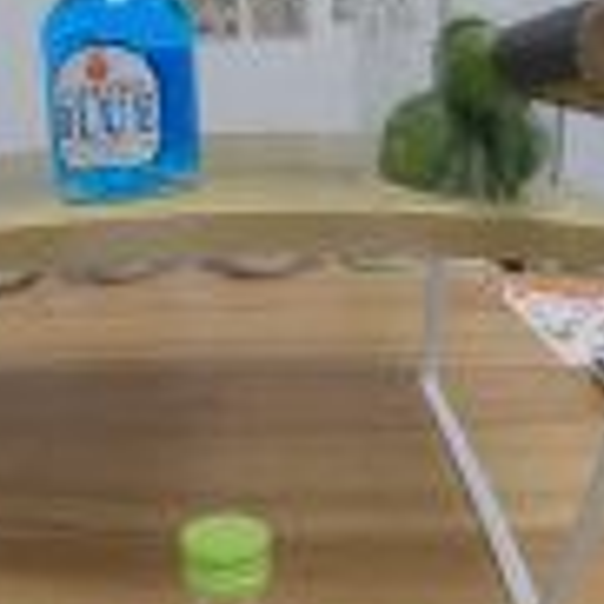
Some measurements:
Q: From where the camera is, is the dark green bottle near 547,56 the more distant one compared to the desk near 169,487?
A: no
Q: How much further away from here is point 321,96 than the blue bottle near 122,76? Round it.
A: ~68 in
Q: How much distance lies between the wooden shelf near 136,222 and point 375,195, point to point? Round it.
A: ~2 in
